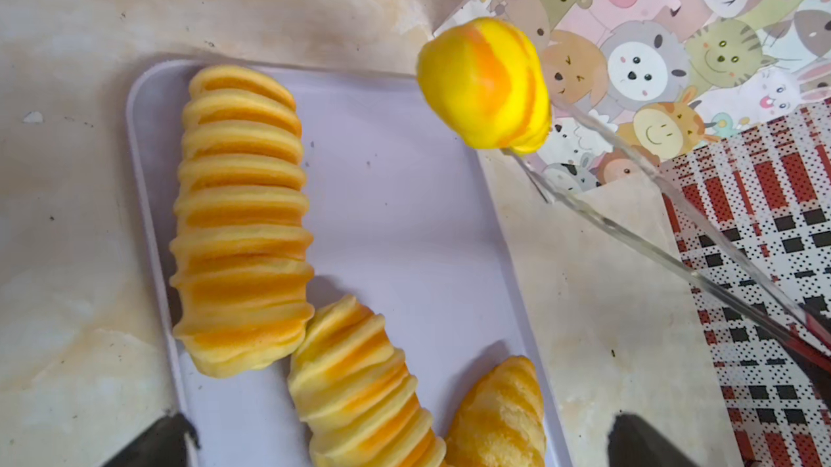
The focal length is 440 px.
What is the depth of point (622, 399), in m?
0.458
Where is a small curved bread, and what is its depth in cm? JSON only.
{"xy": [496, 444], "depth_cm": 27.1}
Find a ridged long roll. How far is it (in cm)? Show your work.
Position in the image: (242, 241)
Opposite edges: (238, 67), (244, 370)
Apparent span = sqrt((244 - 238)**2 + (370 - 67)**2) = 303 px
Real span ~ 14.2 cm
Distance = focal length * real span / apparent span = 440 * 14.2 / 303 = 20.6 cm
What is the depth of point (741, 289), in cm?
68.6
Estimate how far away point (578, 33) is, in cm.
35.6
